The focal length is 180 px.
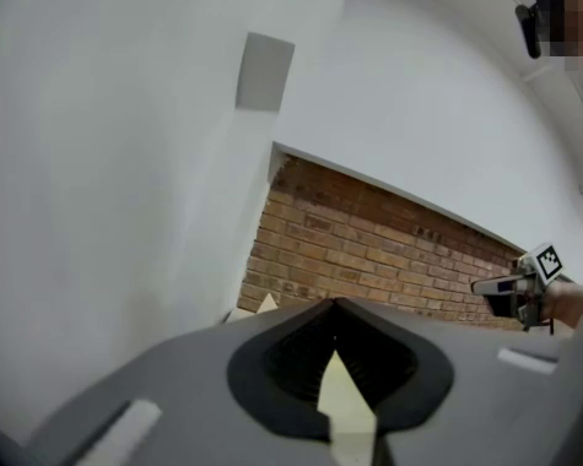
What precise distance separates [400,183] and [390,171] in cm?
6.2

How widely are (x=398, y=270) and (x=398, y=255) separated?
0.236 feet

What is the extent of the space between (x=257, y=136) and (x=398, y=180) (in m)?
0.53

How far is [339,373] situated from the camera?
1.729ft

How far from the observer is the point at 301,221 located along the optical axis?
2.491 feet

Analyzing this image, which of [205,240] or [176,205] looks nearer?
[176,205]

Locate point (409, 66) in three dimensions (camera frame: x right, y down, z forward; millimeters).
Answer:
(527, -790, 549)

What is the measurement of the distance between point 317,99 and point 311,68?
0.16 meters

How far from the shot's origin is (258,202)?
0.71m

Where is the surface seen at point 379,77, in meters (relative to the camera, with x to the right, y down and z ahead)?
(0.350, -0.660, 0.560)

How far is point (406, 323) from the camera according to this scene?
0.221 feet

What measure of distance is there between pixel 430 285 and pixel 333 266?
0.54 m

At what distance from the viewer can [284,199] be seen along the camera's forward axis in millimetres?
753

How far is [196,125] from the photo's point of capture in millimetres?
410

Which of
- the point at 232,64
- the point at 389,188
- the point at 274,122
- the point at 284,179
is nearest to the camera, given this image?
the point at 232,64

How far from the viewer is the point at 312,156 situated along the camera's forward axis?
614mm

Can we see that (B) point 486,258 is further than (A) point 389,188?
Yes

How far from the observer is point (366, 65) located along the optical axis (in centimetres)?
55.6

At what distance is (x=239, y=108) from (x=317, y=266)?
66.1 cm

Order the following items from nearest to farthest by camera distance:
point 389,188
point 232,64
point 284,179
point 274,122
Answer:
point 232,64
point 274,122
point 389,188
point 284,179

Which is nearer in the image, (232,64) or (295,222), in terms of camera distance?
(232,64)

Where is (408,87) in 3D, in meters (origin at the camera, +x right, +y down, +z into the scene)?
(0.494, -0.645, 0.560)

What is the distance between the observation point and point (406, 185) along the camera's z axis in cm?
59.5
